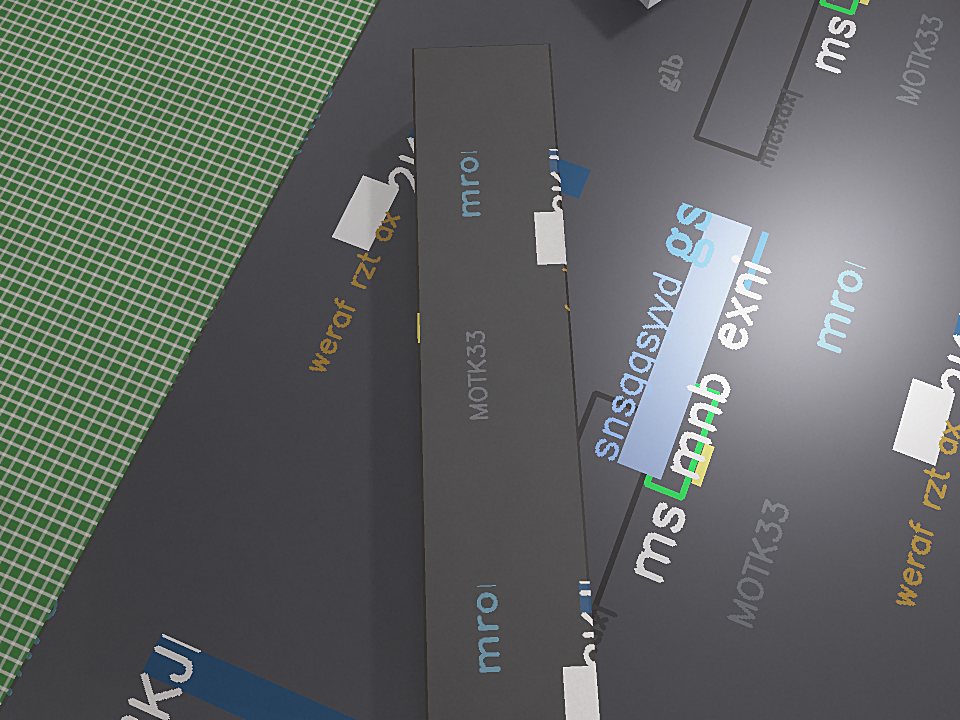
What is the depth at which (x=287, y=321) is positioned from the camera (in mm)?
352

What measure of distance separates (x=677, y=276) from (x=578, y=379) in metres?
0.052

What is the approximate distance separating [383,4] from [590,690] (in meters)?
0.264

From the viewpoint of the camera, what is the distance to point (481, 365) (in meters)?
0.303

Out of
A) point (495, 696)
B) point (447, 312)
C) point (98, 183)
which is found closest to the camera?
point (495, 696)

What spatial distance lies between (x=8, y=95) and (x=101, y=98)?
0.382ft

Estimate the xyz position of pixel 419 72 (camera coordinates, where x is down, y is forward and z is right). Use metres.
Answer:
(-0.094, 0.337, -0.020)

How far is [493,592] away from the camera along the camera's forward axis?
11.09 inches

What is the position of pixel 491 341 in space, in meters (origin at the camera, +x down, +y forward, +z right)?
(-0.005, 0.306, 0.003)

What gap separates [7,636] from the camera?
1064mm

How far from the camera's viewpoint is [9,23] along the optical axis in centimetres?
131.4

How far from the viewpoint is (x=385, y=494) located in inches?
13.07

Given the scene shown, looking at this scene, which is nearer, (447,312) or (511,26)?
(447,312)

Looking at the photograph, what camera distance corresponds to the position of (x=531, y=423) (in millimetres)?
297

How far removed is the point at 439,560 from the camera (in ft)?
0.933

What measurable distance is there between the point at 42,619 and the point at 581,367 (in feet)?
2.998

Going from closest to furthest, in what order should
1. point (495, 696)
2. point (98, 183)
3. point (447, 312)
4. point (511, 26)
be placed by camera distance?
point (495, 696)
point (447, 312)
point (511, 26)
point (98, 183)

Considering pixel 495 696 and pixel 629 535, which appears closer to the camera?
pixel 495 696

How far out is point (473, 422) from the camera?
0.297 metres

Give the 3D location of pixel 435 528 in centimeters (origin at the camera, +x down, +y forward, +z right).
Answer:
(4.7, 28.7, -1.2)

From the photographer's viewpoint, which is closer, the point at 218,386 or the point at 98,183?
the point at 218,386

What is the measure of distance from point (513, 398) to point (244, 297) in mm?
111

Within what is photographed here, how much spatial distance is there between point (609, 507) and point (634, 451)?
21mm
